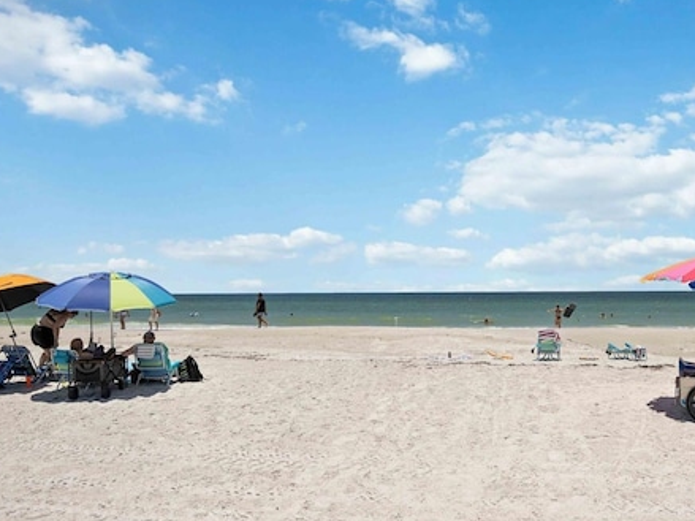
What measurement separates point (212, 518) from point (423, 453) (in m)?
3.05

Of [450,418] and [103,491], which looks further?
[450,418]

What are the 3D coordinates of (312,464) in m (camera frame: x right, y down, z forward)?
(-0.46, 2.78, 7.62)

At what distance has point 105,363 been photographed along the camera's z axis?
12.1 metres

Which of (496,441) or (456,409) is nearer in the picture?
(496,441)

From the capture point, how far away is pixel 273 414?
10.4 m

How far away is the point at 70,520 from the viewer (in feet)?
20.8

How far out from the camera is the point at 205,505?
6479 mm

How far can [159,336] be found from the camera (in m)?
26.4

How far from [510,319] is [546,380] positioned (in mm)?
44627

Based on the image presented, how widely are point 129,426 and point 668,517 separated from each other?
27.2 feet

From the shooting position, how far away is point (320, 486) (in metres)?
6.85

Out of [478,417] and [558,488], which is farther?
[478,417]

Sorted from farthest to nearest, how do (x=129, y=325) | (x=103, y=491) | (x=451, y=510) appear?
(x=129, y=325) > (x=103, y=491) > (x=451, y=510)

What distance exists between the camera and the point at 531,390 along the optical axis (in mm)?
11477

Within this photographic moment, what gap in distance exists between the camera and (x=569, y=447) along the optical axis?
7.83 m

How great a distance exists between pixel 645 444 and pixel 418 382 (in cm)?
561

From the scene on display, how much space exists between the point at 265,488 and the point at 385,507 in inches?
63.0

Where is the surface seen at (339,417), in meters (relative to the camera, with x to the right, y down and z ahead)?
(-0.13, 2.80, 9.99)

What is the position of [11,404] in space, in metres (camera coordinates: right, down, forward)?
(-6.56, 2.87, 11.76)

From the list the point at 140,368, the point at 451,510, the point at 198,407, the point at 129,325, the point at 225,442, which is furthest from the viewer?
the point at 129,325

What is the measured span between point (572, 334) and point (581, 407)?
17045 millimetres

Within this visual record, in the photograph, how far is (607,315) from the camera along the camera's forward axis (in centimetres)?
5927
